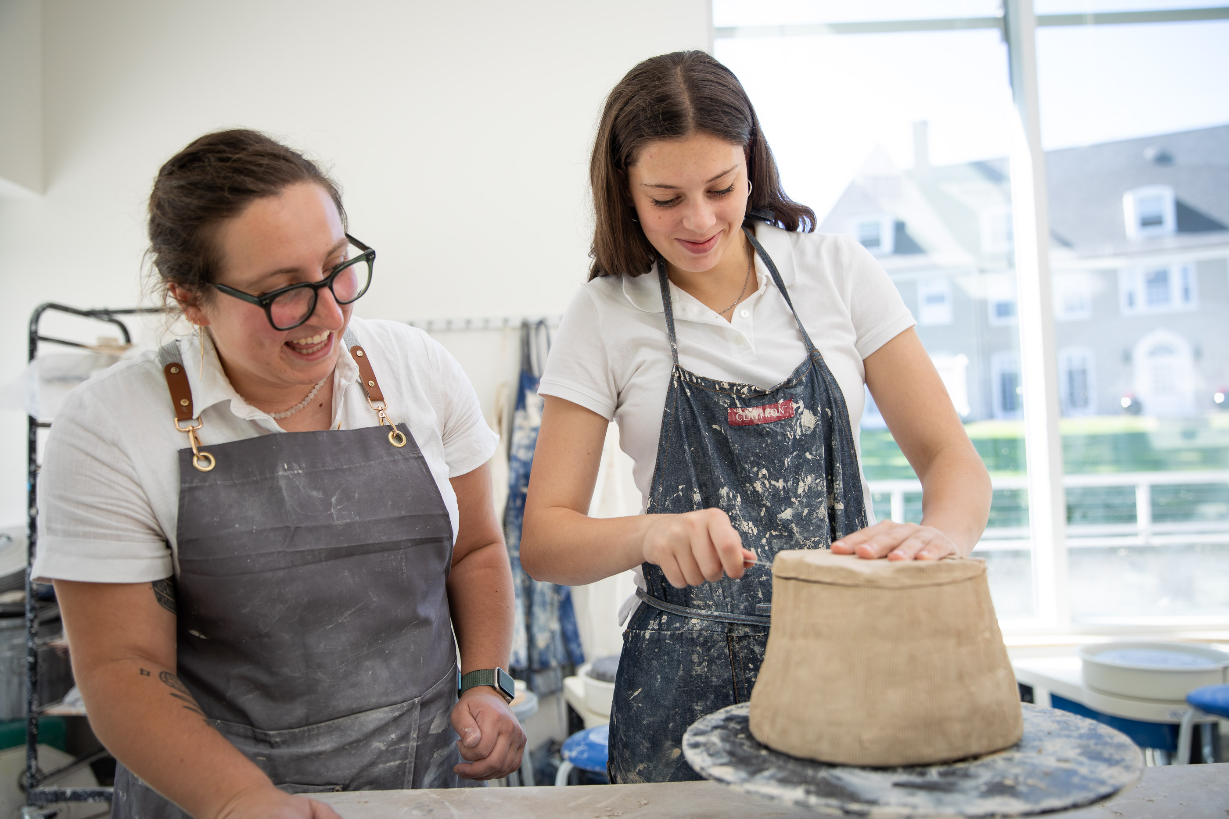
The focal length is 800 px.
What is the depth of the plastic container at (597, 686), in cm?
240.0
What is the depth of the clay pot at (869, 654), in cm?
75.2
